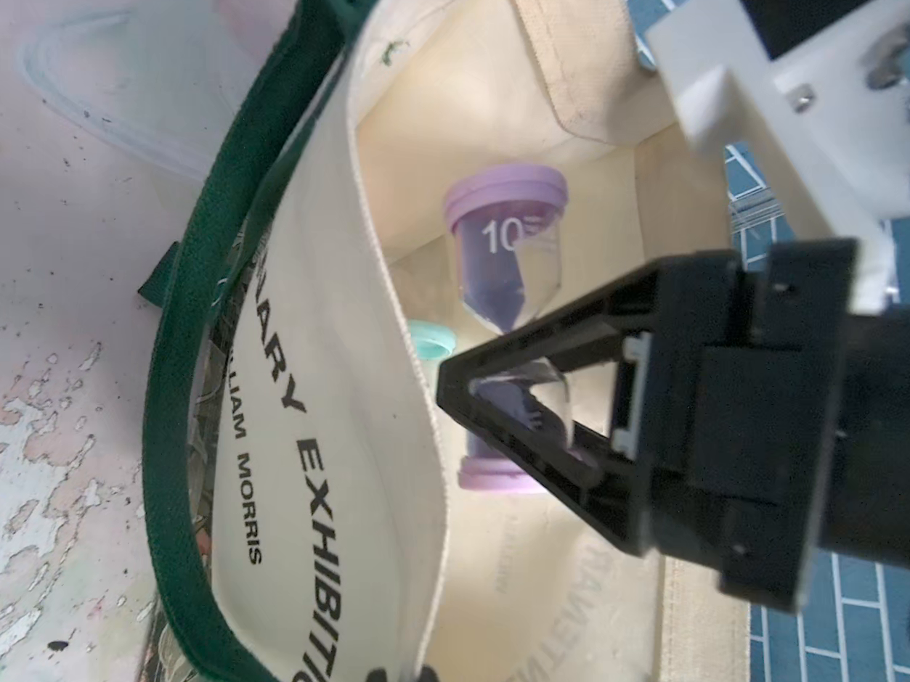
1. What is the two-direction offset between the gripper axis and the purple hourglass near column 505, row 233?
3.4cm right; 5.4cm up
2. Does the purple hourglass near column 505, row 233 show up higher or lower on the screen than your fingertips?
higher
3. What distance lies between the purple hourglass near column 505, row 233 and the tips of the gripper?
13.1cm
